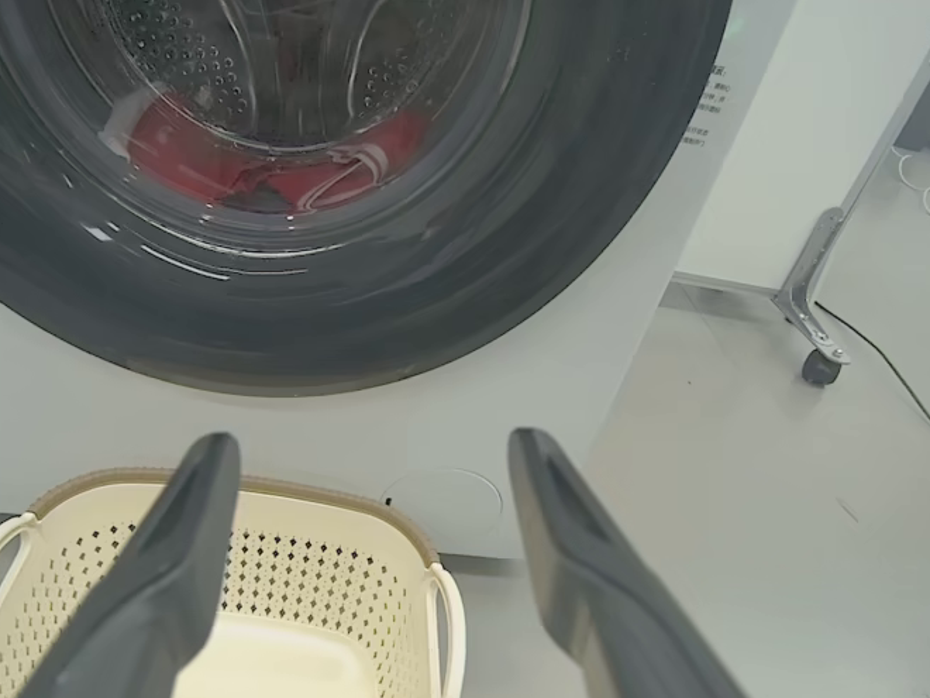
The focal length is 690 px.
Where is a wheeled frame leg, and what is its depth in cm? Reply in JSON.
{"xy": [829, 360], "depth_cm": 107.3}
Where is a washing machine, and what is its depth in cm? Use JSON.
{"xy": [245, 116], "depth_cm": 47.3}
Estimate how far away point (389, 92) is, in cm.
44.8
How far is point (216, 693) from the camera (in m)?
0.520
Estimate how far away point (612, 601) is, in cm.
7.2
